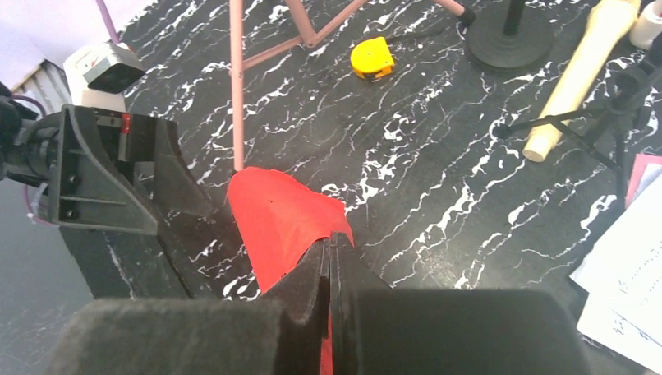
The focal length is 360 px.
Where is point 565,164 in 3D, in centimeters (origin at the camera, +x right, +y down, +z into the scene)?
(27.4, -2.6, 40.8)

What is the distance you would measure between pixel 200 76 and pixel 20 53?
394mm

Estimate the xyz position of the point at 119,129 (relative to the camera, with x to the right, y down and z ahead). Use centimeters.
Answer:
(-21.5, -5.9, 36.3)

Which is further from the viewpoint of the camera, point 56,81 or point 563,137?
point 56,81

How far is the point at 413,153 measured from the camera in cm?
46.2

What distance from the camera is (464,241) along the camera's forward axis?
1.341 ft

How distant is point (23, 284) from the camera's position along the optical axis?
1.826ft

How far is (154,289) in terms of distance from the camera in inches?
19.50

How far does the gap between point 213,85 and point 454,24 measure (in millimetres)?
389

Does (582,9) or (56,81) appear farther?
(56,81)

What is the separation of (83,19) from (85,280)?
0.529 m

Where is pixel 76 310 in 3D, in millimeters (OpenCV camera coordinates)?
(-368, 178, 513)

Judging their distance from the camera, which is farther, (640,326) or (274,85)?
(274,85)

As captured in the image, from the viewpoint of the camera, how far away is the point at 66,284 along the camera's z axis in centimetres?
53.4

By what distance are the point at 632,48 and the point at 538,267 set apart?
0.303 metres

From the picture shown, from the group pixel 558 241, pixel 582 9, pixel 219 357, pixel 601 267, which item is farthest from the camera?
pixel 582 9

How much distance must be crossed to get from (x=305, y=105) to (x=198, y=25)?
29.6 cm

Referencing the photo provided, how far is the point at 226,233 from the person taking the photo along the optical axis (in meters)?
0.493

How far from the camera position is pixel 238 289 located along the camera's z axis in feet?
1.511

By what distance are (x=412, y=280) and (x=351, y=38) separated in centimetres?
37.4

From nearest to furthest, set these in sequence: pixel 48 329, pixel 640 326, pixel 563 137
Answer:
pixel 640 326
pixel 563 137
pixel 48 329

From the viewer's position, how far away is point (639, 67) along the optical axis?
0.273 m

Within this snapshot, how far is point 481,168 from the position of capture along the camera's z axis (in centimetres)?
43.2
